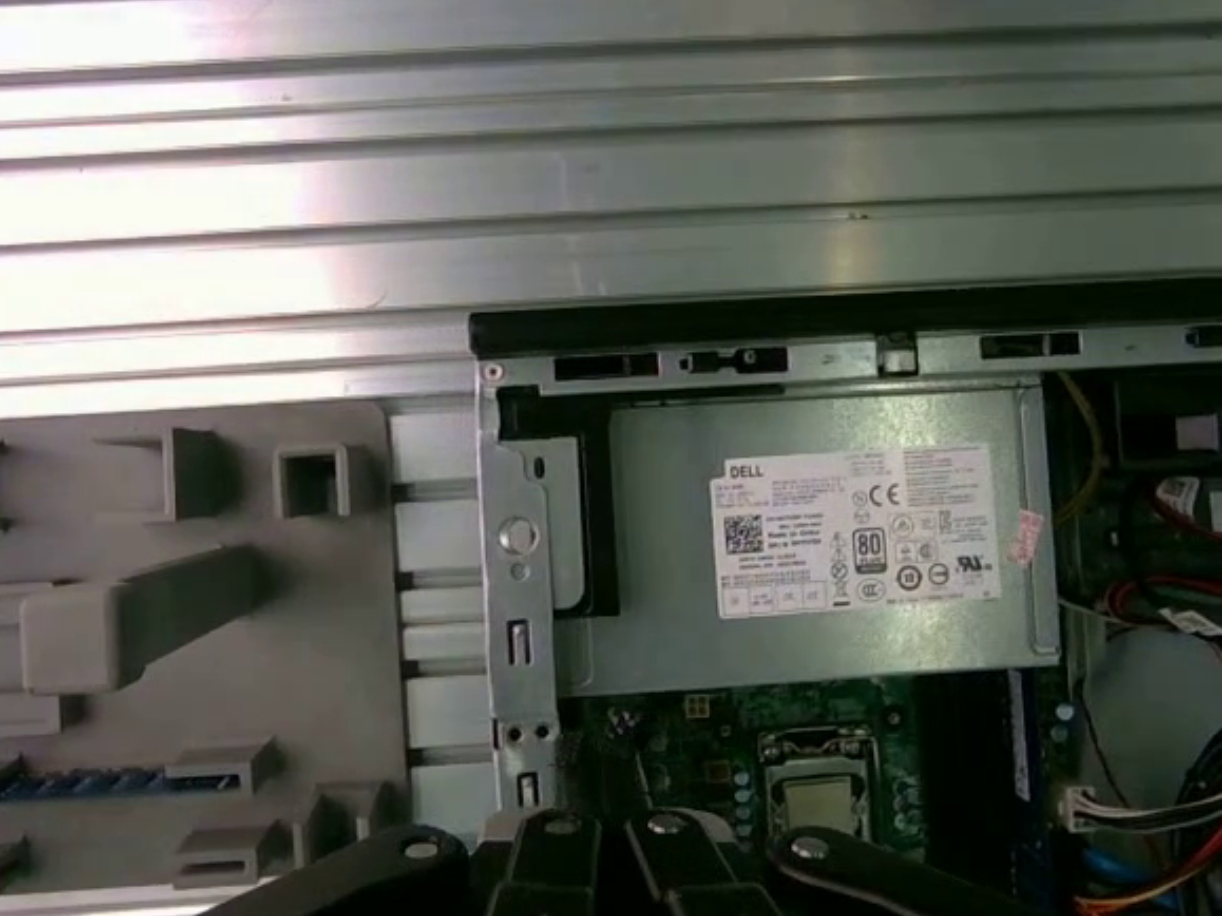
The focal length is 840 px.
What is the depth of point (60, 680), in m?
0.230
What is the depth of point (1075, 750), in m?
0.367
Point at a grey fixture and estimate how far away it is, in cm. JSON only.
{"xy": [127, 621], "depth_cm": 23.9}
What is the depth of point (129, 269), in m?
0.379
